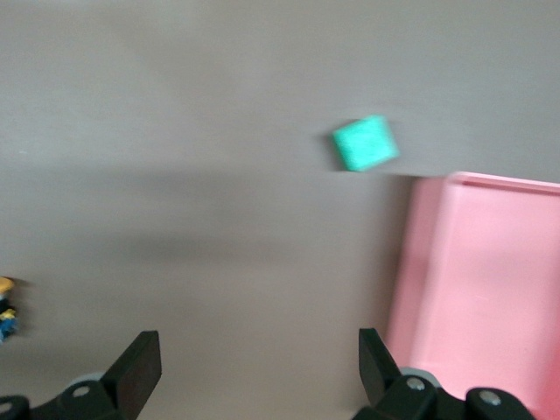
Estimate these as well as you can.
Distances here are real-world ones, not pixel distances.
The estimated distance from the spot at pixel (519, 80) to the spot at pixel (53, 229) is 616 mm.
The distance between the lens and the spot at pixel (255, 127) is 419 mm.
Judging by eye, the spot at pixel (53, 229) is 435 mm from the camera.
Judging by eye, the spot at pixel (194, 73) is 409 mm from the camera.
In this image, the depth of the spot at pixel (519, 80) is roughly 412 mm.
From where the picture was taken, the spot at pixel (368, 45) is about 405 mm away.
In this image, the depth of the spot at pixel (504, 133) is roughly 421 mm.
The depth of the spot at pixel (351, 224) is 436 mm.
